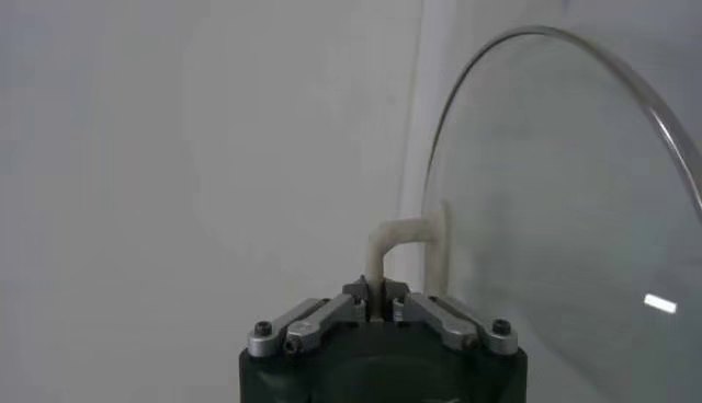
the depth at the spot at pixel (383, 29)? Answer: 45.2 centimetres
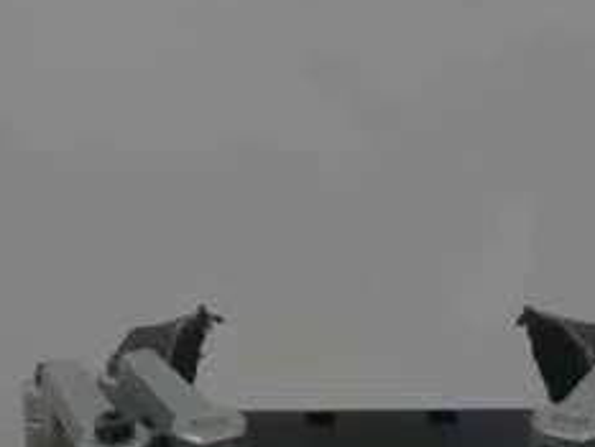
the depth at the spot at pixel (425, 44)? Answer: 66.6 centimetres
